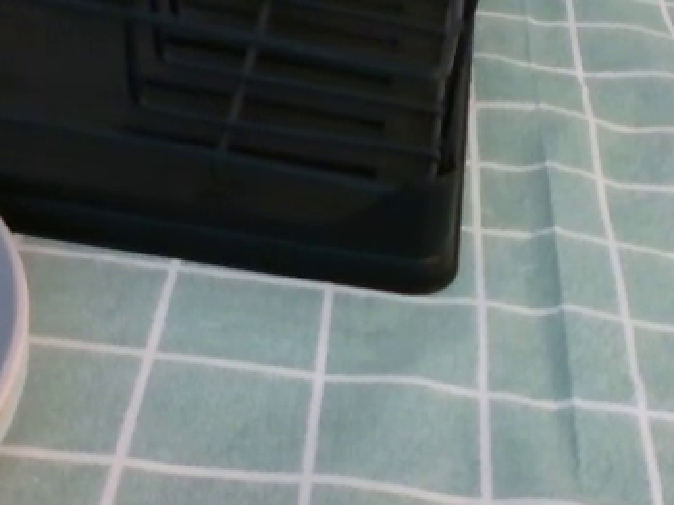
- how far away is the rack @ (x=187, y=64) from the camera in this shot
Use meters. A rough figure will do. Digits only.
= 0.43
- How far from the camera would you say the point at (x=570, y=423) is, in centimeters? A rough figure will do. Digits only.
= 34
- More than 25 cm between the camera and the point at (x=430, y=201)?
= Yes
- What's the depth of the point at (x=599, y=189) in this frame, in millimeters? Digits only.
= 438
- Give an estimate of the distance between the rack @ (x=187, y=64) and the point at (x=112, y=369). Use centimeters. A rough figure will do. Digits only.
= 14
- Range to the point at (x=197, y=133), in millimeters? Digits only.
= 404
